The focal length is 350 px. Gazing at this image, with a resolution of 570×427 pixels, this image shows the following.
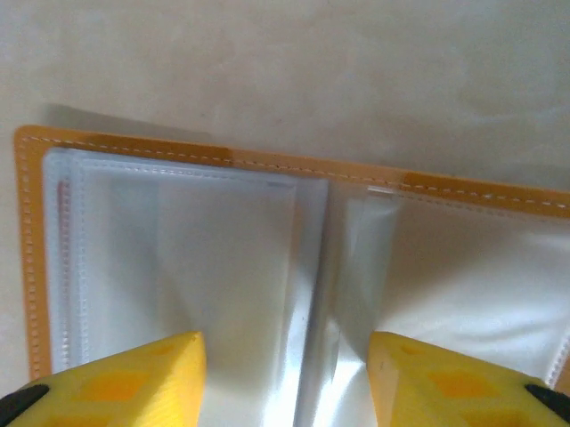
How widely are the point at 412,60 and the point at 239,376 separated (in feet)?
0.31

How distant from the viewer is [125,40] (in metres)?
0.09

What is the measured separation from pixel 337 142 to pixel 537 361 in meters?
0.08

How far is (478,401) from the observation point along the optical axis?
0.06m

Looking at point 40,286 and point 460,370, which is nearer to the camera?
point 460,370

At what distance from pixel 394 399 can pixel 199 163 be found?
0.07 meters

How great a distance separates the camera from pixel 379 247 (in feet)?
0.29

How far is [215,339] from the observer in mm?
98

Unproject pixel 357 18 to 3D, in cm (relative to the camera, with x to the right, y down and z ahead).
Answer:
(1.7, -4.7, 8.2)

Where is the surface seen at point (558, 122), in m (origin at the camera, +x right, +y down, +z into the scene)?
(0.063, -0.022, 0.080)

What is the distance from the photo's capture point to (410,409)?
65mm

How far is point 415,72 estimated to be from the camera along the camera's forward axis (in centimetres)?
8.2

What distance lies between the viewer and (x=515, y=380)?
6.5 cm

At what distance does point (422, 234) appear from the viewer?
0.285 feet

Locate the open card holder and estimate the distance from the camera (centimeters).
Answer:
(178,231), 9.4 centimeters

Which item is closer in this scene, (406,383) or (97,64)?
(406,383)

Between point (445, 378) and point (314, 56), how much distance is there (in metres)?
0.08
